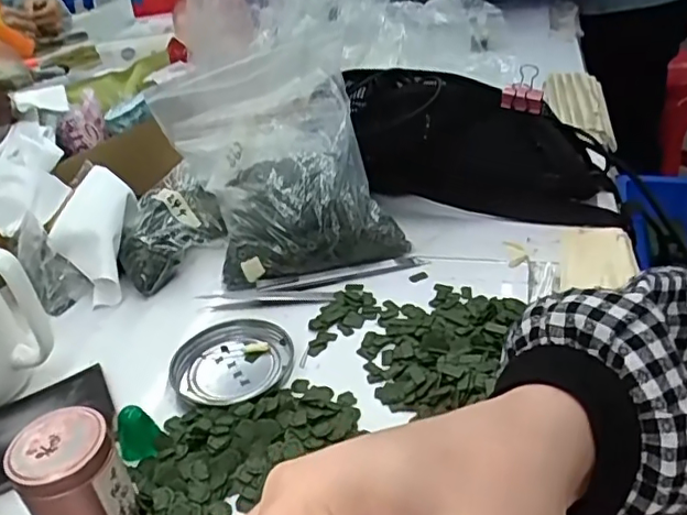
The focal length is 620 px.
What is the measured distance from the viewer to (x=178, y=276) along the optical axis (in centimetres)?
51.7

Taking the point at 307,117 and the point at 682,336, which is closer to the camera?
the point at 682,336

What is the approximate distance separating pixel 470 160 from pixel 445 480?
1.324ft

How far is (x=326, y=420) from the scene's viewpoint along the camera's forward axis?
14.21 inches

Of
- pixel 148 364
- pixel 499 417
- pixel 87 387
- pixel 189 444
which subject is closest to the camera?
pixel 499 417

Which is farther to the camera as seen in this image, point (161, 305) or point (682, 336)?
point (161, 305)

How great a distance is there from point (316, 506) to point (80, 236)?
38.6 centimetres

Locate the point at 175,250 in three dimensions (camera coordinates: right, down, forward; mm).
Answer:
(-133, -6, 496)

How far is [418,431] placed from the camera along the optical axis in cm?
17.3

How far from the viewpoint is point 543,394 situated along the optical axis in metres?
0.200

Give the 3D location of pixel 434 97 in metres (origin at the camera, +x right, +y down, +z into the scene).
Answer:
(0.078, -0.138, 0.536)

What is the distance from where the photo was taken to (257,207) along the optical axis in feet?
1.575

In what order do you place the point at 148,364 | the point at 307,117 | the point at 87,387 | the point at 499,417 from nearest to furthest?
the point at 499,417 < the point at 87,387 < the point at 148,364 < the point at 307,117

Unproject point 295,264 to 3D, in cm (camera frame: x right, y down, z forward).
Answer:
(-3.7, 0.5, 47.6)

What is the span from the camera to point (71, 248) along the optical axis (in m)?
0.488

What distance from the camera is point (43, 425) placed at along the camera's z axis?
0.989ft

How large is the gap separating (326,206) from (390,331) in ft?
0.370

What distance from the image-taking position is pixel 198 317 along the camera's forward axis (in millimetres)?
474

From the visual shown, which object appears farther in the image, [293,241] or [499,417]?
[293,241]

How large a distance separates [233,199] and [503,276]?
0.219 metres

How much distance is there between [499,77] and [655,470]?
0.695 meters

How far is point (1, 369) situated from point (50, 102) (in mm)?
265

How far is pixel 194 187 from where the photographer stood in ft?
1.718
